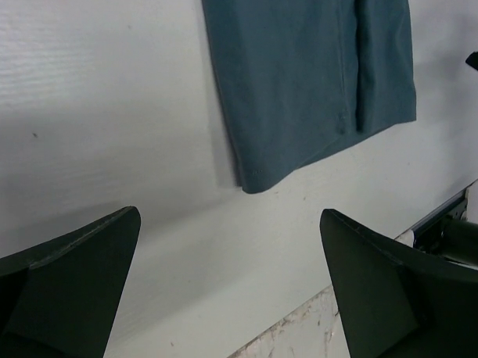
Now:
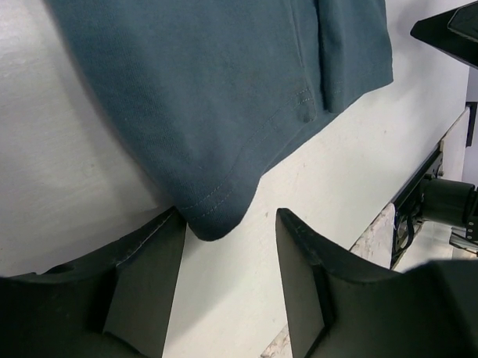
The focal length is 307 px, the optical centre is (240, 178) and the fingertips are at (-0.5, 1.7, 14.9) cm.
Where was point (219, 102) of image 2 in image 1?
[286, 105]
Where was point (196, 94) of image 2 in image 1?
[274, 96]
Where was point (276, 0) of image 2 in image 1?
[330, 47]
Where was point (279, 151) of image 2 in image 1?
[320, 150]
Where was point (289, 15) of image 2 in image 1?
[338, 58]
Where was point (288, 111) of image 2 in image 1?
[330, 123]
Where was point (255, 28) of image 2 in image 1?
[314, 63]
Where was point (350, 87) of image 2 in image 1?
[378, 117]
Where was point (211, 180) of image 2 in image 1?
[269, 151]
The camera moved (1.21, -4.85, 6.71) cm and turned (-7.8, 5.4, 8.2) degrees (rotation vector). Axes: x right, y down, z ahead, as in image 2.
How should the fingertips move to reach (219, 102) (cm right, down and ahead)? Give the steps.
Same point in image 1: (286, 105)
Lens distortion: small
Corrected for the turn = (286, 105) rotated by (7.8, -5.4, -8.2) degrees = (244, 56)
Shift in y = 56 - 102 = -46 px
Pixels from centre = 56 - 178 = -122 px
Depth = (focal length · move down - pixels from centre · move ahead) / shift = (307 · (-4.85) - (-122) · 6.71) / (-46) = (-1488.95 - (-818.62)) / (-46) = -670.33 / (-46) = 14.6 cm
Right of the camera = (x - centre x) · depth / focal length = (219 - 240) · 14.6 / 307 = -1.0 cm
Down from the camera = (y - centre y) · depth / focal length = (102 - 178) · 14.6 / 307 = -3.6 cm
Offset = (right, down, depth) - fingertips = (-1.0, -3.6, 14.6) - (-0.5, 1.7, 14.9) = (-0.5, -5.3, -0.3) cm
Between the fingers? no
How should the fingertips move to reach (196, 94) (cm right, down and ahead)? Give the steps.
Same point in image 1: (274, 96)
Lens distortion: small
Corrected for the turn = (274, 96) rotated by (7.8, -5.4, -8.2) degrees = (230, 48)
Shift in y = 48 - 94 = -46 px
Pixels from centre = 48 - 178 = -130 px
Depth = (focal length · move down - pixels from centre · move ahead) / shift = (307 · (-4.85) - (-130) · 6.71) / (-46) = (-1488.95 - (-872.3)) / (-46) = -616.65 / (-46) = 13.4 cm
Right of the camera = (x - centre x) · depth / focal length = (196 - 240) · 13.4 / 307 = -1.9 cm
Down from the camera = (y - centre y) · depth / focal length = (94 - 178) · 13.4 / 307 = -3.7 cm
Offset = (right, down, depth) - fingertips = (-1.9, -3.7, 13.4) - (-0.5, 1.7, 14.9) = (-1.4, -5.4, -1.5) cm
Between the fingers? no
